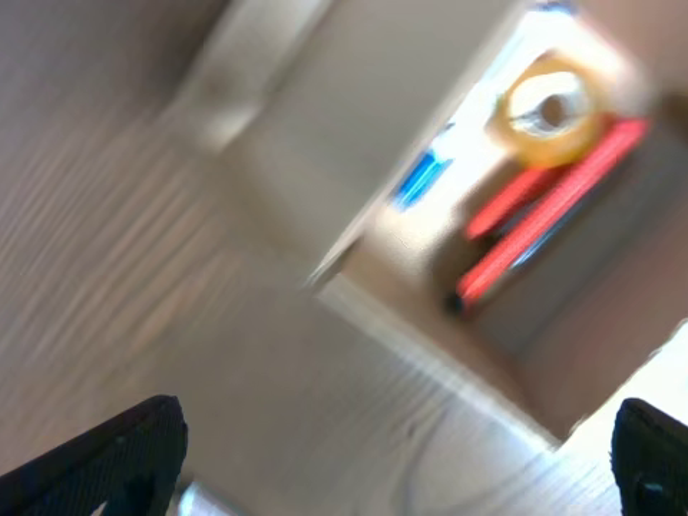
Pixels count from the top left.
[request] Where along the depth axis is pixel <555, 197>, counting from the camera?
(a) 25.4 centimetres
(b) 37.7 centimetres
[reply] (a)
[request] Give the depth of pixel <403, 230> relative to the camera.
(a) 14.2 centimetres
(b) 20.4 centimetres
(c) 9.9 centimetres
(d) 29.3 centimetres
[reply] (d)
[request] What's the camera-distance offset of pixel <68, 414> beyond pixel <564, 122>?
(a) 5.8 centimetres
(b) 11.5 centimetres
(c) 2.9 centimetres
[reply] (b)
[request] What distance separates pixel <503, 427> from the camera?
(a) 119.0 centimetres
(b) 31.3 centimetres
(c) 61.0 centimetres
(d) 232.0 centimetres
[reply] (b)
[request] the camera and pixel <199, 199> less than 40 centimetres apart?
(a) No
(b) Yes
[reply] (b)
[request] camera to pixel <122, 407> distance pls
(a) 35.0 centimetres
(b) 58.9 centimetres
[reply] (a)
[request] Tell me the distance between pixel <199, 199> and pixel <555, 197>.
(a) 21.8 centimetres
(b) 32.6 centimetres
(c) 48.6 centimetres
(d) 72.4 centimetres
[reply] (a)
